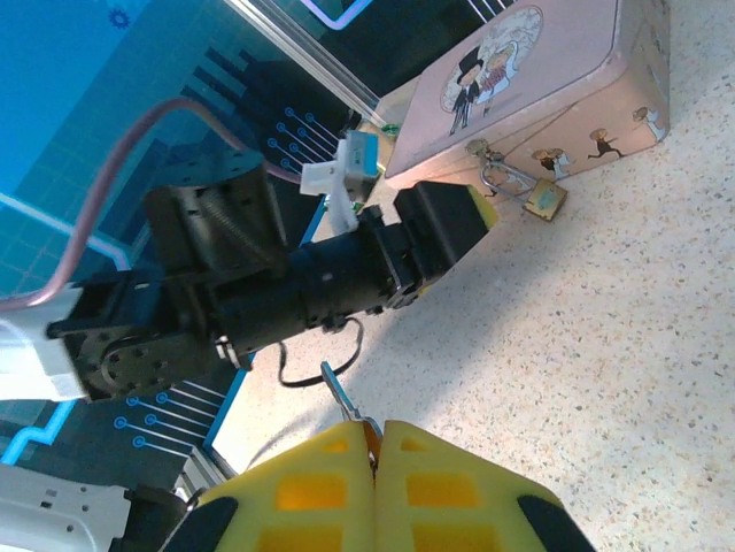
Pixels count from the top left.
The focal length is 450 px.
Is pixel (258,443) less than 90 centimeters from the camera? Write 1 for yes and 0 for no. 1
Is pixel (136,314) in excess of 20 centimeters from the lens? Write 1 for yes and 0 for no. 1
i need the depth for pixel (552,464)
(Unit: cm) 28.3 centimeters.
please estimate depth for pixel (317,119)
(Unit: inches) 35.4 inches.
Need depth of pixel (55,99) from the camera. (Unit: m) 0.659 meters.
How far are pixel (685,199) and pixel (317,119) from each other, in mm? 727 millimeters.
